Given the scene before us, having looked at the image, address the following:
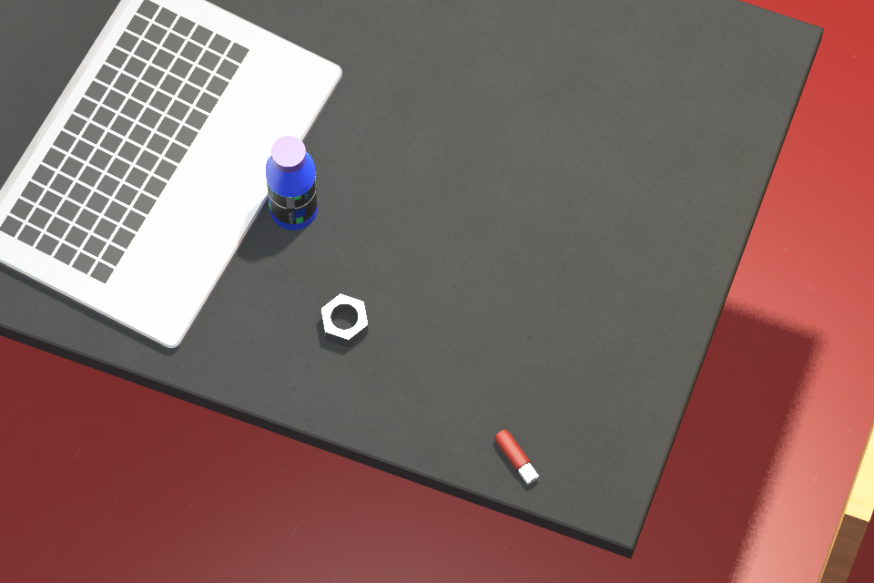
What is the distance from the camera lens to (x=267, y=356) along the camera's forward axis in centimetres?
306.6

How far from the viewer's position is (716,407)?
369.3 centimetres

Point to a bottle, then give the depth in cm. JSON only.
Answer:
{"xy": [291, 184], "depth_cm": 302.2}

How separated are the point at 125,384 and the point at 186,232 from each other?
0.634m

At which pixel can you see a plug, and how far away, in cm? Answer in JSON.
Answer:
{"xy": [515, 456], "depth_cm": 301.6}

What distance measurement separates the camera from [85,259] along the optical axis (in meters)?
3.086

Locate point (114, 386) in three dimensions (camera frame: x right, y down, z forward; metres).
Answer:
(-0.347, 0.102, 3.702)

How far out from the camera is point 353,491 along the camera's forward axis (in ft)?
12.002

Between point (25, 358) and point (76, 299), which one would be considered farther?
point (25, 358)

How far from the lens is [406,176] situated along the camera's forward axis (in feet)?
10.271

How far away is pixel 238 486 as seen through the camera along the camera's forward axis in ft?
12.008

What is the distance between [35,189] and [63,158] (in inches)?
1.51

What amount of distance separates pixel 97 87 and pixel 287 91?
0.569 ft

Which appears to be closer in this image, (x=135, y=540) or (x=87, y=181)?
(x=87, y=181)

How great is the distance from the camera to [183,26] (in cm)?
317.2

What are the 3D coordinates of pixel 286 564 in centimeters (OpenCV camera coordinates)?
(-15.9, 28.8, 362.8)

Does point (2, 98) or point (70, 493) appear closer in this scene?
point (2, 98)

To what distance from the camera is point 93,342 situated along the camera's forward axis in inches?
120.89

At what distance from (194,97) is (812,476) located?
2.929ft
